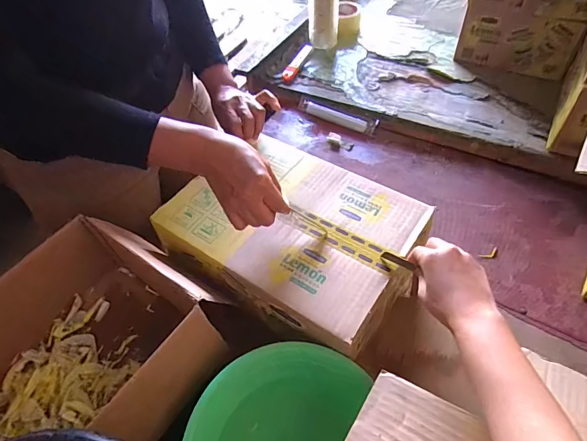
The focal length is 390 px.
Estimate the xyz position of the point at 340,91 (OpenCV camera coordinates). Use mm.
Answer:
(110, -299, 912)

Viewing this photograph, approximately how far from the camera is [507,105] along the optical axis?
0.82 m

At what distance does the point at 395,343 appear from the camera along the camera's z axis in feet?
1.86

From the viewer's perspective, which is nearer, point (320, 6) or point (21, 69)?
point (21, 69)

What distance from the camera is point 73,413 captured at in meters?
0.48

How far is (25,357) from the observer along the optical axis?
1.834ft

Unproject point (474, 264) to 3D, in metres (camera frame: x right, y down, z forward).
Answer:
(0.183, 0.045, 0.397)

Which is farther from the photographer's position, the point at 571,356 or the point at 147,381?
the point at 571,356

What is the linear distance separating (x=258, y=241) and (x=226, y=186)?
96 mm

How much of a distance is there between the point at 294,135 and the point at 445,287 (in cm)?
57.1

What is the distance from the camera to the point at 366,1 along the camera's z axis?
1.21m

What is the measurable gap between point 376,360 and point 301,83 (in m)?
0.66

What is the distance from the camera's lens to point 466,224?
26.77 inches

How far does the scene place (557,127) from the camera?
71.6 cm

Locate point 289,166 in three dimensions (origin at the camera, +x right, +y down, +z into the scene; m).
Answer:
(-0.006, -0.086, 0.625)

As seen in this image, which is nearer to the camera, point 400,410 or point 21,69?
point 400,410

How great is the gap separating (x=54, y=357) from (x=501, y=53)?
104.3 centimetres

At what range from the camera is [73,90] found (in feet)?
1.85

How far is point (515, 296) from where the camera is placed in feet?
1.98

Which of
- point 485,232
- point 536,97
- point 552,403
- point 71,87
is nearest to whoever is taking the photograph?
point 552,403

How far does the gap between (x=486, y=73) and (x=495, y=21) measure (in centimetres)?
10.8

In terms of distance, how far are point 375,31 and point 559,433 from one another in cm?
105.3

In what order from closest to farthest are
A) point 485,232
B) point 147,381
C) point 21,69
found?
point 147,381 → point 21,69 → point 485,232
